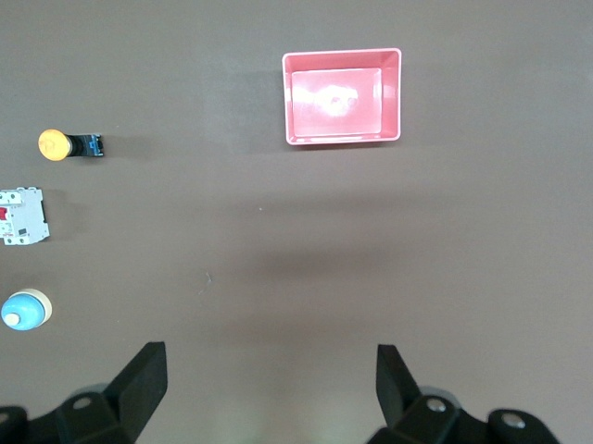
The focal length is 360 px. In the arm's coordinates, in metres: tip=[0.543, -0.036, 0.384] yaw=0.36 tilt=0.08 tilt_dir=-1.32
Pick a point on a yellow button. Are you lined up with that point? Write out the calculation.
Yellow button: at (54, 142)
Spot straight below the gripper: (291, 212)
Error right in the picture ≈ -0.294 m
Error up in the picture ≈ 0.105 m
Picture right, in the arm's axes = (cos(yaw), sin(yaw)) = (cos(0.36), sin(0.36)) = (0.936, 0.352)
Picture up, in the arm's axes = (-sin(yaw), cos(yaw)) = (-0.352, 0.936)
Move = error right × picture right + error up × picture up = -0.294 × (0.936, 0.352) + 0.105 × (-0.352, 0.936) = (-0.312, -0.005) m
Goal = tip + move = (0.543, -0.036) + (-0.312, -0.005) = (0.231, -0.041) m
Distance to move = √((-0.312)² + (-0.005)²) = 0.312 m
Lined up (within 0.02 m)? 0.312 ≥ 0.02, so no
